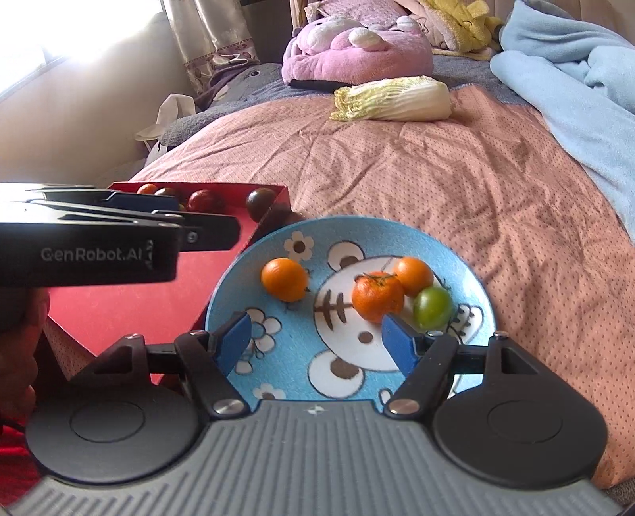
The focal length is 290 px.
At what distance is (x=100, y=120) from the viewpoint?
998mm

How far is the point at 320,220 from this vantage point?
0.265 meters

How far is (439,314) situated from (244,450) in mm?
178

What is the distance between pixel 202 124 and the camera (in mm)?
874

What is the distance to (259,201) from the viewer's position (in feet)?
0.976

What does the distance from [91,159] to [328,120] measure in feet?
3.845

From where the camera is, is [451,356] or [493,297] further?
[493,297]

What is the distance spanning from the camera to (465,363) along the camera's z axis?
81mm

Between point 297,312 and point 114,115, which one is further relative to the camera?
point 114,115

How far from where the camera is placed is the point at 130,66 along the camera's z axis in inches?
40.93

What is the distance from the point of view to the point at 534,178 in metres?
0.298

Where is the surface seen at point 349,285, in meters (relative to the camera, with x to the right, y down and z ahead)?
(0.027, 0.031, 0.244)

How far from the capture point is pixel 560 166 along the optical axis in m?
0.306

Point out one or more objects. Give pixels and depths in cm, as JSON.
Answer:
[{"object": "green tomato", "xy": [432, 309], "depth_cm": 19.2}]

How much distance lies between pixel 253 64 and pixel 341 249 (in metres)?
1.430

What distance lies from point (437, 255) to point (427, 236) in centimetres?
2.0

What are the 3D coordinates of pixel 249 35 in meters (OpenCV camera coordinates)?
(-0.355, -1.125, 1.244)

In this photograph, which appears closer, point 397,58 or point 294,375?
point 294,375
